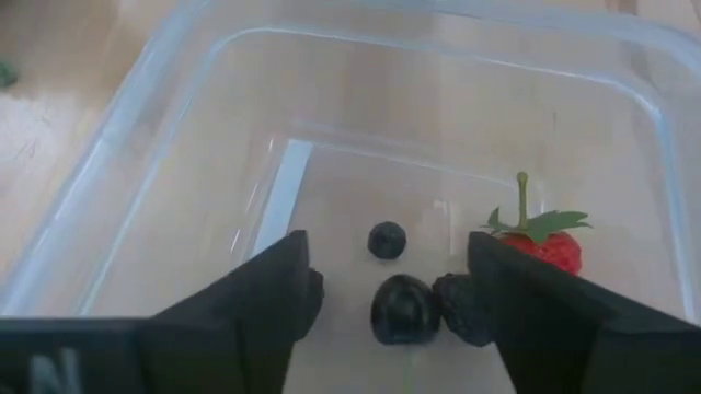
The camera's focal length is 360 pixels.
Would a robot that believes the strawberry at column 537, row 236 is further left than the dark berry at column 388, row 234 in this view be mistaken?
Options: yes | no
yes
Seen from in front of a backlit sign showing this photo, does the strawberry at column 537, row 236 appear to the right or left of the tupperware?
Options: left | right
right
In a coordinate system for this image where y increases upward, would the strawberry at column 537, row 236 get a higher y value than the tupperware?
Options: no | yes
no
